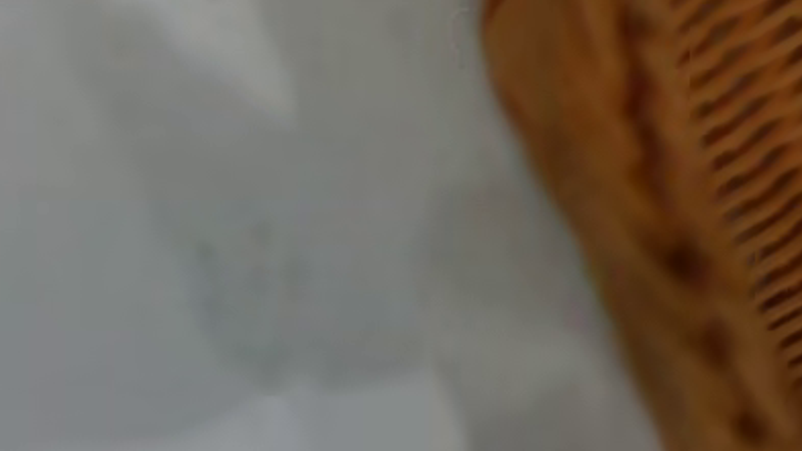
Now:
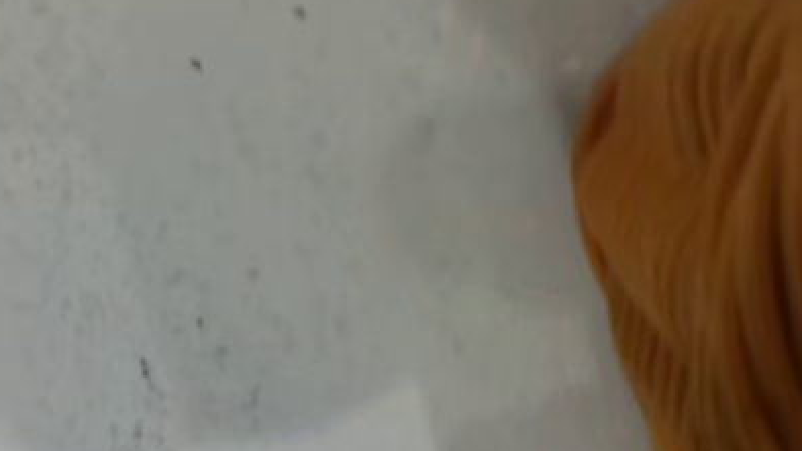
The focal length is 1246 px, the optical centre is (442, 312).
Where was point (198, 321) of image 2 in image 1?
[240, 211]
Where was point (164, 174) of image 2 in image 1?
[194, 92]
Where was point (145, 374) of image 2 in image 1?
[205, 261]
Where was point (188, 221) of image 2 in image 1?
[219, 128]
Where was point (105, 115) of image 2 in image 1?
[141, 49]
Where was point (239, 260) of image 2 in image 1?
[265, 156]
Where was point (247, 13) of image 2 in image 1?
out of view
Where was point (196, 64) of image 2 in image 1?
out of view
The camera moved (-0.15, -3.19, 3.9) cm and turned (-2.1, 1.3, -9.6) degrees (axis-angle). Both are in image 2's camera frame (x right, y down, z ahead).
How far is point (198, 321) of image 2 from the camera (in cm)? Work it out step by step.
Same point in image 1: (240, 211)
Lens distortion: small
With the camera's turn undone = (240, 211) rotated by (2.1, -1.3, 9.6) degrees = (234, 130)
Shift in y = 130 − 321 = -191 px
Pixels from centre = 130 − 312 = -182 px
Depth = (focal length × move down − pixels from centre × move ahead) / shift = (1246 × (-3.19) − (-182) × 3.9) / (-191) = (-3974.74 − (-709.8)) / (-191) = -3264.94 / (-191) = 17.1 cm
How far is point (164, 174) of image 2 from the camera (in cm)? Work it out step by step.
Same point in image 1: (194, 92)
Lens distortion: small
With the camera's turn undone = (194, 92) rotated by (2.1, -1.3, 9.6) degrees = (207, 2)
Shift in y = 2 − 174 = -172 px
Pixels from centre = 2 − 312 = -310 px
Depth = (focal length × move down − pixels from centre × move ahead) / shift = (1246 × (-3.19) − (-310) × 3.9) / (-172) = (-3974.74 − (-1209)) / (-172) = -2765.74 / (-172) = 16.1 cm
